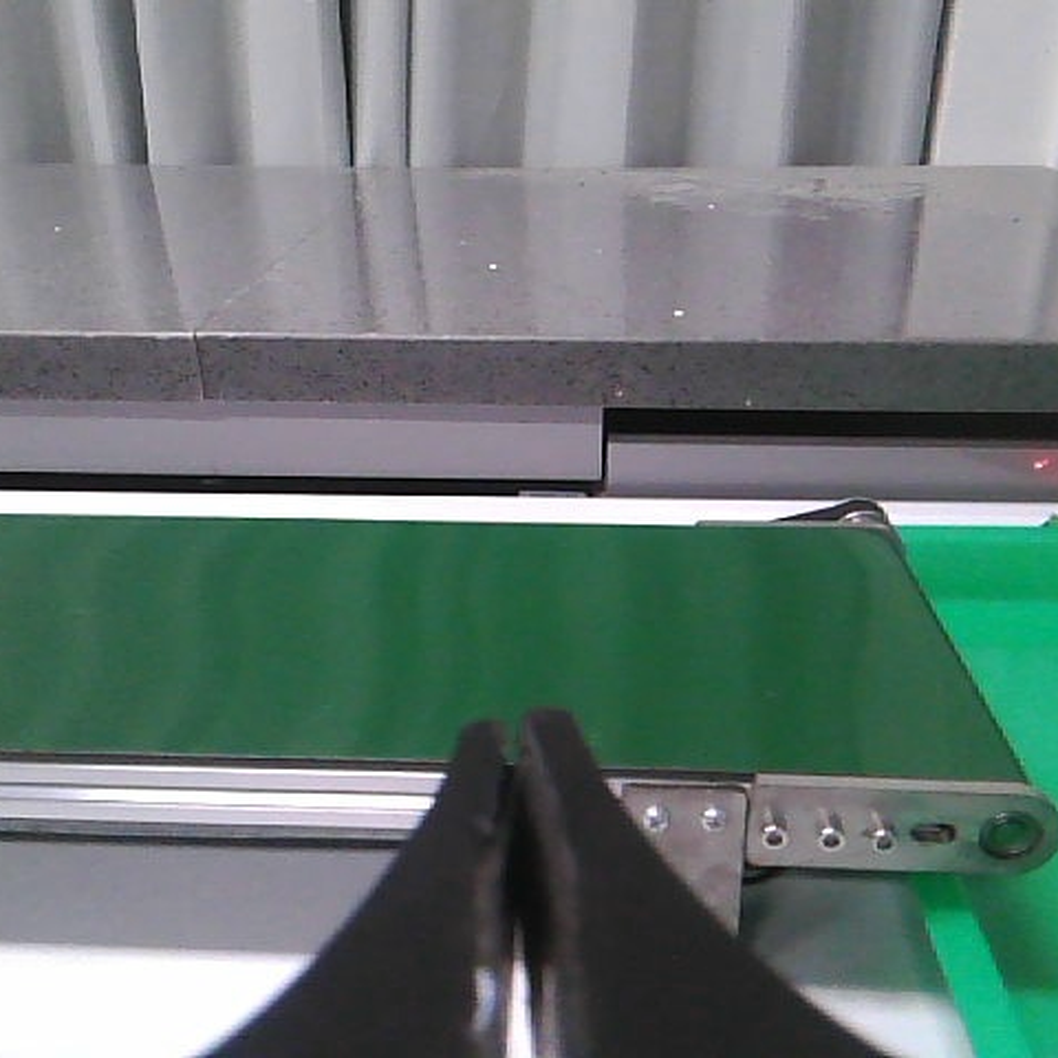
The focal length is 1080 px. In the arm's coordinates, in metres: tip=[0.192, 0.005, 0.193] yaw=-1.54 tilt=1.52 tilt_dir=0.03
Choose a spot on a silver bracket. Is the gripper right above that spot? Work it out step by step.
Silver bracket: at (693, 821)
Where the gripper would land: below the image
Offset right in the image ≈ 0.049 m
Offset up in the image ≈ 0.146 m
Image right, in the arm's axes = (cos(yaw), sin(yaw)) = (cos(-1.54), sin(-1.54)) = (0.031, -1.000)
Image up, in the arm's axes = (-sin(yaw), cos(yaw)) = (1.000, 0.031)
Move = offset right * image right + offset up * image up = 0.049 * (0.031, -1.000) + 0.146 * (1.000, 0.031) = (0.148, -0.044) m
Goal = tip + move = (0.192, 0.005) + (0.148, -0.044) = (0.340, -0.039) m
Distance to move = sqrt(0.148^2 + (-0.044)^2) = 0.154 m
Lined up (within 0.02 m)? 0.154 >= 0.02, so no
